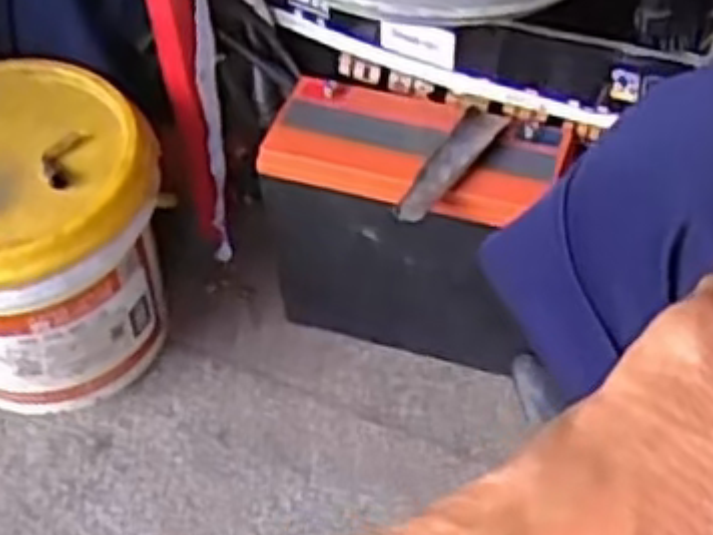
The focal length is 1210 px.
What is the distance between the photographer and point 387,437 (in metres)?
0.806

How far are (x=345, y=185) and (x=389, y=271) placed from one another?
7.6 cm

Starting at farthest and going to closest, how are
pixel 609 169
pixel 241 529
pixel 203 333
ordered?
pixel 203 333
pixel 241 529
pixel 609 169

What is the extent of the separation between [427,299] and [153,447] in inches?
8.12

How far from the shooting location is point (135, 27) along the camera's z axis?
2.585 ft

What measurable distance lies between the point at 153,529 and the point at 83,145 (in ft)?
0.802

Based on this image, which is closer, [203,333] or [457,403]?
[457,403]

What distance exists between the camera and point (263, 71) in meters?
0.818

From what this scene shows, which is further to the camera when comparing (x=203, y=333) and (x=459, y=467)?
(x=203, y=333)

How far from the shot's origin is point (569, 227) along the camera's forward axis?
34.7cm

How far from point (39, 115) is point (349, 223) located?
0.697ft

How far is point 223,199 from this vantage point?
2.862 feet

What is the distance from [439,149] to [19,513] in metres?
0.354

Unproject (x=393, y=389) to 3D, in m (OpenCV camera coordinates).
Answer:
(0.026, 0.083, 0.829)

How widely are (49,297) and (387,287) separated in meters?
0.214

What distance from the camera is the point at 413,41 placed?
754 millimetres

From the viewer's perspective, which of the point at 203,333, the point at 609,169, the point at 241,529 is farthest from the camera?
the point at 203,333

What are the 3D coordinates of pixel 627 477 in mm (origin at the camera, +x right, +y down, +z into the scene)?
(46, 36, 206)

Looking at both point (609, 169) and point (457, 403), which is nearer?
point (609, 169)

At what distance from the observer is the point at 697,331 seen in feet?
0.712

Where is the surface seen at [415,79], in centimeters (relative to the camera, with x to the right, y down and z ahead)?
(3.8, -12.1, 77.2)

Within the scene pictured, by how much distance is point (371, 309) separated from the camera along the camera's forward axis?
82.0 centimetres

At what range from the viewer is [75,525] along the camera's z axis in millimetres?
777
